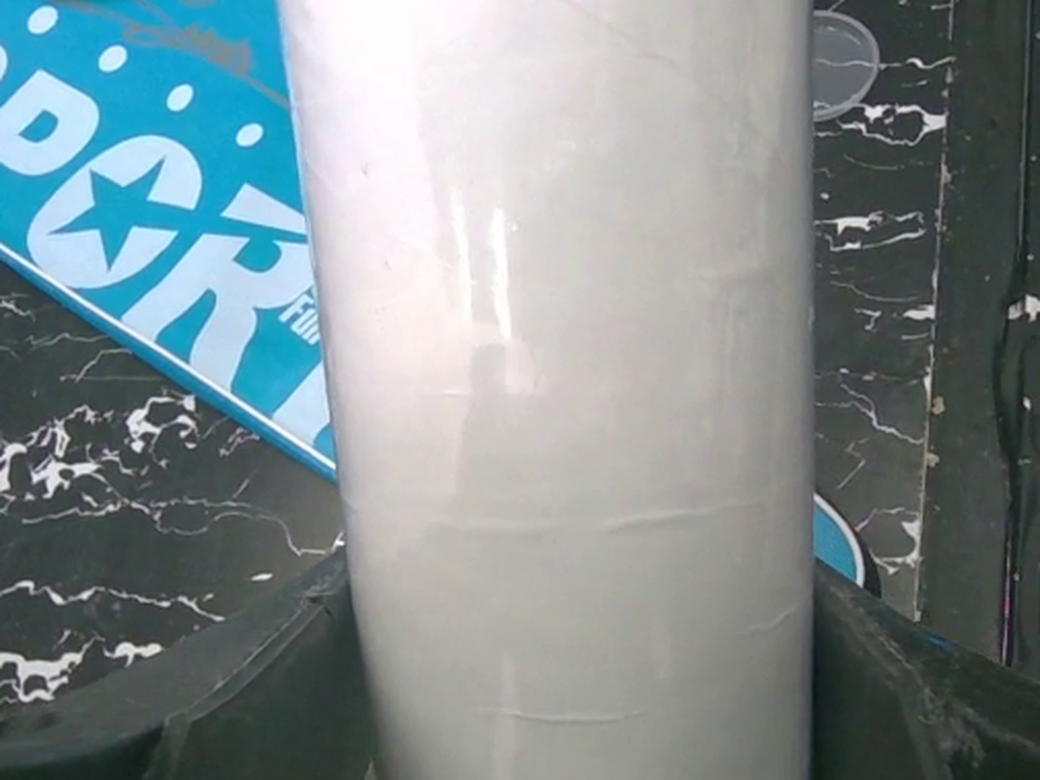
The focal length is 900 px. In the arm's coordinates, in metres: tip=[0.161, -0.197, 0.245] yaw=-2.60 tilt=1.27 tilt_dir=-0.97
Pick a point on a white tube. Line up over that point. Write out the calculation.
White tube: at (552, 101)
Going straight down, the gripper lands at: (586, 565)
Gap right in the image ≈ 0.012 m, ignoring height (the point only appears left of the landing spot because of the viewpoint)
Gap up in the image ≈ 0.024 m
Image right, in the arm's axes = (cos(yaw), sin(yaw)) = (cos(-2.60), sin(-2.60)) = (-0.857, -0.516)
Image up, in the arm's axes = (-sin(yaw), cos(yaw)) = (0.516, -0.857)
Move = gap right × image right + gap up × image up = 0.012 × (-0.857, -0.516) + 0.024 × (0.516, -0.857) = (0.002, -0.027) m
Target = tip + move = (0.161, -0.197) + (0.002, -0.027) = (0.163, -0.224) m
Distance to move = √(0.002² + (-0.027)²) = 0.027 m
Lined up before moving (within 0.02 m)? 0.027 ≥ 0.02, so no
